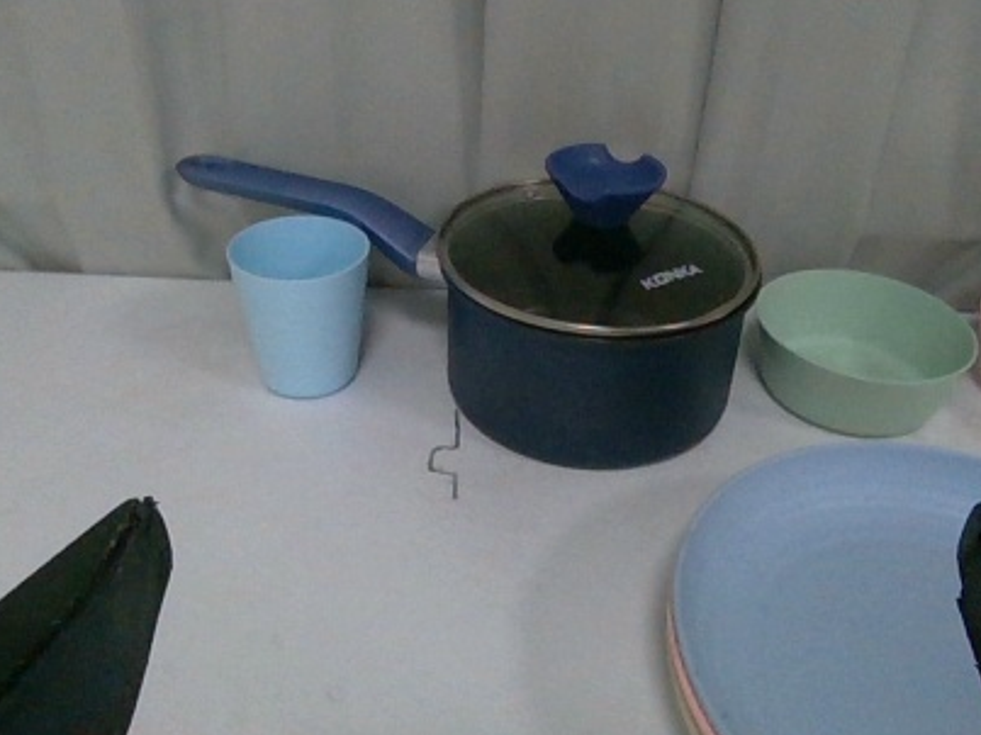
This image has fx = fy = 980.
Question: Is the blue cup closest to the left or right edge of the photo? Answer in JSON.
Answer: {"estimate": "left"}

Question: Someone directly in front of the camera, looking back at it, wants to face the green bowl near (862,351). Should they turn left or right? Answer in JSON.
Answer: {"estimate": "left"}

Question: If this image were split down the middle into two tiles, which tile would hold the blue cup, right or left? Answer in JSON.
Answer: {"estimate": "left"}

